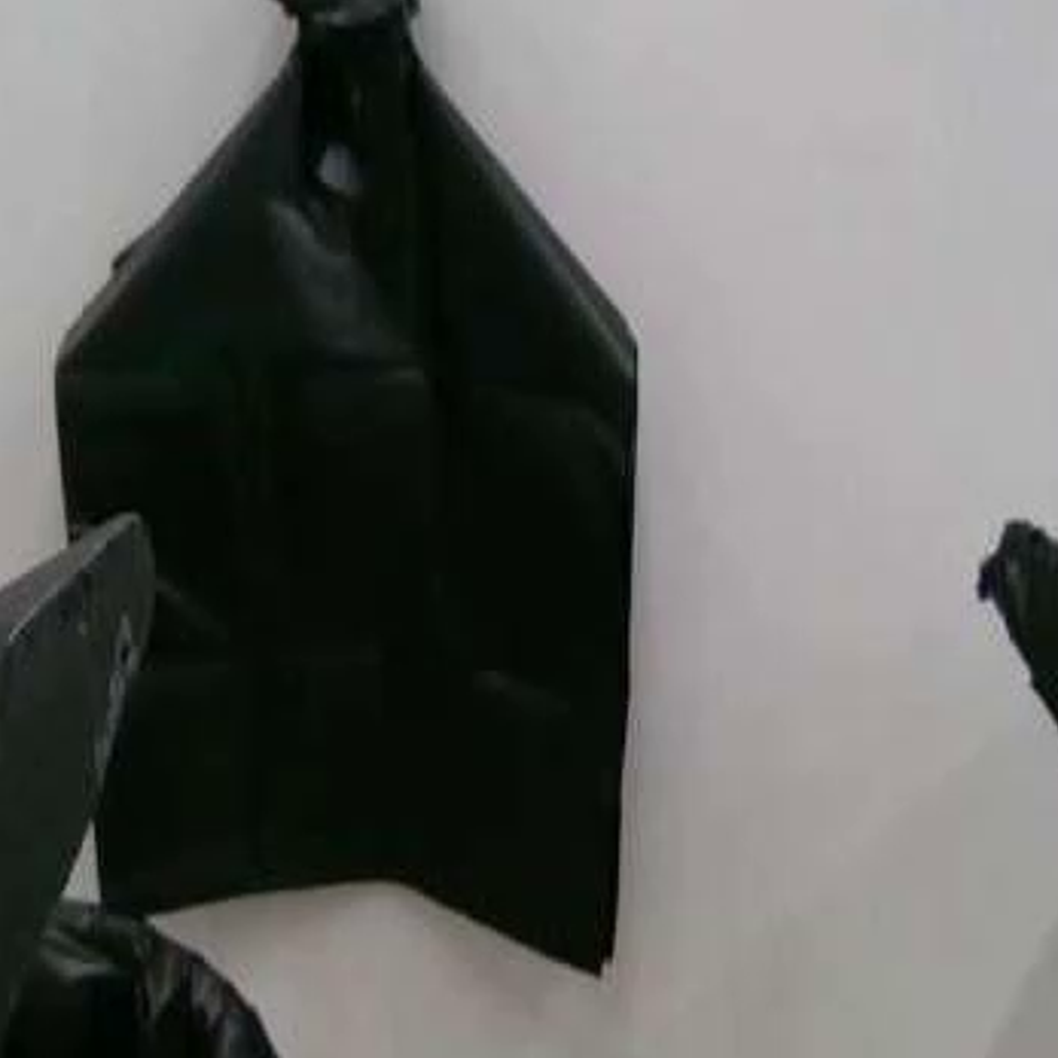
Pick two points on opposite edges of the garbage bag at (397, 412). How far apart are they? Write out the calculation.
Actual span ~ 28.7 cm
Edges: (58, 401), (634, 420)
Apparent span = sqrt((634 - 58)**2 + (420 - 401)**2) = 576 px
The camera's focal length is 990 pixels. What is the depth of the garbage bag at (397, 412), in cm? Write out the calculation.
Depth = focal length * actual span / apparent span = 990 * 28.7 / 576 = 49.3 cm
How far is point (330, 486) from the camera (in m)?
0.515
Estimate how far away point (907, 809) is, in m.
0.544
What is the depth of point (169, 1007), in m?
0.419
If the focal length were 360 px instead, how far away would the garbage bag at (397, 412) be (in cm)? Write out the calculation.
Depth = focal length * actual span / apparent span = 360 * 28.7 / 576 = 17.9 cm
